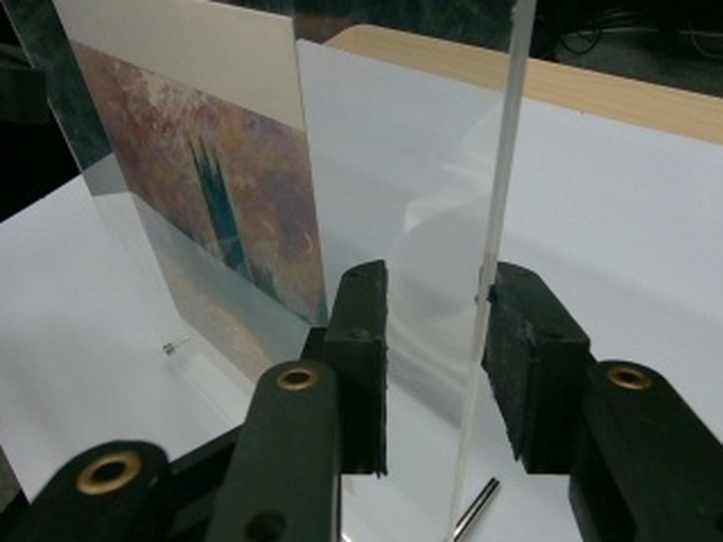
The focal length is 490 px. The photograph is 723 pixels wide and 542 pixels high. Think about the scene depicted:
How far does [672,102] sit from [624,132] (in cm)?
9.6

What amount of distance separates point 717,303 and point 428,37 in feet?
0.984

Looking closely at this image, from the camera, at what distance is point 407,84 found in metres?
0.077

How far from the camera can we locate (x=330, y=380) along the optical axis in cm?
7.0

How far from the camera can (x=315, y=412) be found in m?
0.065

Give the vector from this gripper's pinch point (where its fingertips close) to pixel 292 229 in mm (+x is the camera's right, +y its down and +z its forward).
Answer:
(-37, -19, 40)

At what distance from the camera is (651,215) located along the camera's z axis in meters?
0.335

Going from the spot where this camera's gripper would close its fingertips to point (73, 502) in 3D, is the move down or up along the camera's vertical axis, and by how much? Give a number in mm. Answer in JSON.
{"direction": "down", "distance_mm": 19}

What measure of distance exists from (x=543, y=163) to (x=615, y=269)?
0.401ft

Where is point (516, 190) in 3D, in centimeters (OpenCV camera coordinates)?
(12.3, -6.4, 38.3)

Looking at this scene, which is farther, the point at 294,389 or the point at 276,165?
the point at 276,165

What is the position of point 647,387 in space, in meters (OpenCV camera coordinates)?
(0.040, 0.016, 0.066)

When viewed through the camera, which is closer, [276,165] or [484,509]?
[276,165]

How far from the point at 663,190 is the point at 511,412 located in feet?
1.124

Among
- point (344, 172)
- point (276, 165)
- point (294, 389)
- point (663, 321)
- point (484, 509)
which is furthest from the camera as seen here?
point (663, 321)

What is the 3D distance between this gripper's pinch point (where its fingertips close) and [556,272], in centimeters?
24.2

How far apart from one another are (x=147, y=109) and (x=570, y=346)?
17.0 cm

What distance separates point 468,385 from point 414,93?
0.053 metres

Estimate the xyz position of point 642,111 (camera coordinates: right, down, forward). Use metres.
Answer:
(0.265, -0.150, 0.443)

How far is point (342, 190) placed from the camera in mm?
125

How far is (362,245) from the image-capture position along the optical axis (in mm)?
110

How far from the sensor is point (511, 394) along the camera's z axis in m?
0.081

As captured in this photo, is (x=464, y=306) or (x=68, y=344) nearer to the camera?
(x=464, y=306)

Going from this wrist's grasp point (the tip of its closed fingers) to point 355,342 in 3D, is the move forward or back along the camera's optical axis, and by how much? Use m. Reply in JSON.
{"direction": "back", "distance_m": 0.036}

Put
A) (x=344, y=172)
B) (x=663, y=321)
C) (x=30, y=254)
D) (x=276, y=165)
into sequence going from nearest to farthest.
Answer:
(x=344, y=172) < (x=276, y=165) < (x=663, y=321) < (x=30, y=254)

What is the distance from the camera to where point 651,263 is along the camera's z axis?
311 mm

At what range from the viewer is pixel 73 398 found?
34.8 cm
